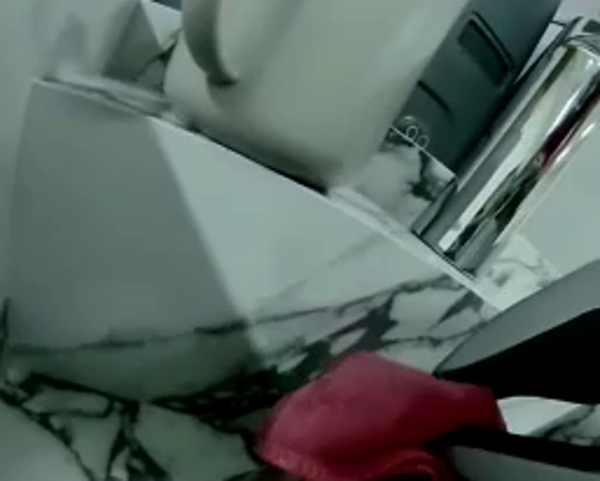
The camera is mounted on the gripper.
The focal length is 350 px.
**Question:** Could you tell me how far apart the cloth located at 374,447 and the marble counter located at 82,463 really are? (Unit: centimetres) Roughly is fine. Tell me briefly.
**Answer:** Looks like 12 centimeters.

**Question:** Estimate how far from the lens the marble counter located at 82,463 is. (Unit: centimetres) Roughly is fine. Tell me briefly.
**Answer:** The marble counter located at 82,463 sits about 11 centimeters away.

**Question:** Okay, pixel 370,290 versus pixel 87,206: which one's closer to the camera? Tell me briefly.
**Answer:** It looks like pixel 87,206 is nearer.

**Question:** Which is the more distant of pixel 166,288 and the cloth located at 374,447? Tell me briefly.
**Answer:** It would be pixel 166,288.

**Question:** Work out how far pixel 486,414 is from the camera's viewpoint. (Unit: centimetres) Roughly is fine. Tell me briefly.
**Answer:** It's 11 centimeters away.

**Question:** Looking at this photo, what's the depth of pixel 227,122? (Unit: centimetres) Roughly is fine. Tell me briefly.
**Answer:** It's about 11 centimeters away.

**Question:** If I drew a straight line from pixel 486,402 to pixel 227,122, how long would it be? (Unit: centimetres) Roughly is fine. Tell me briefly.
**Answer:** 13 centimeters

